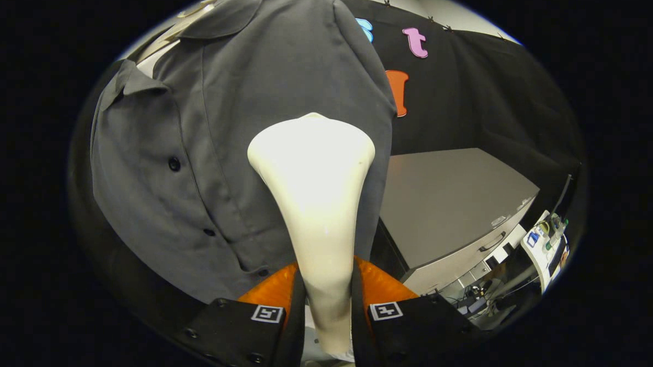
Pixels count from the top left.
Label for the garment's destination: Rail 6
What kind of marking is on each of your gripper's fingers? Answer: A black-and-white square fiducial marker
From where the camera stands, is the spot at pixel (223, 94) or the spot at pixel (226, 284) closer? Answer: The spot at pixel (223, 94).
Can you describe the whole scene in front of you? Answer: My gripper is holding a smooth white object with a wide, rounded head in front of a dark grey buttoned garment. To the right is a grey box-like unit with a handle, with some cluttered equipment beyond it. Dark fabric hangs behind, with colourful letter shapes on it.
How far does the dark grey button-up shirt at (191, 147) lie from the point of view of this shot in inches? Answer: Around 5.3 inches.
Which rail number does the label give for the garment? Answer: The label says the garment goes on rail 6.
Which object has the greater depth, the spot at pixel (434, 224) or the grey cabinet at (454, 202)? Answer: The grey cabinet at (454, 202).
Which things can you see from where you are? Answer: I can see a dark grey buttoned garment, a white object in my gripper, a grey box-like unit, colourful letter shapes and dark hanging fabric.
